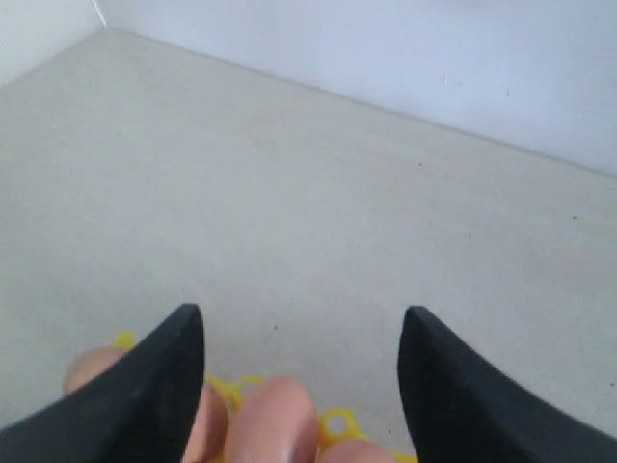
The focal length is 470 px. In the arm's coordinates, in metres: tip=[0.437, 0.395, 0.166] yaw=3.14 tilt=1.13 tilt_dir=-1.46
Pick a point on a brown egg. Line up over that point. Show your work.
Brown egg: pixel (273, 426)
Going straight down, the gripper lands: below the picture
Offset right in the picture ~ -0.034 m
Offset up in the picture ~ 0.015 m
Picture right, in the arm's axes = (cos(yaw), sin(yaw)) = (cos(3.14), sin(3.14)) = (-1.000, 0.002)
Picture up, in the arm's axes = (-sin(yaw), cos(yaw)) = (-0.002, -1.000)
Move = offset right * picture right + offset up * picture up = -0.034 * (-1.000, 0.002) + 0.015 * (-0.002, -1.000) = (0.034, -0.015) m
Goal = tip + move = (0.437, 0.395) + (0.034, -0.015) = (0.471, 0.380) m
Distance to move = sqrt(0.034**2 + (-0.015)**2) = 0.037 m
Lined up before moving (within 0.02 m)? 0.037 >= 0.02, so no
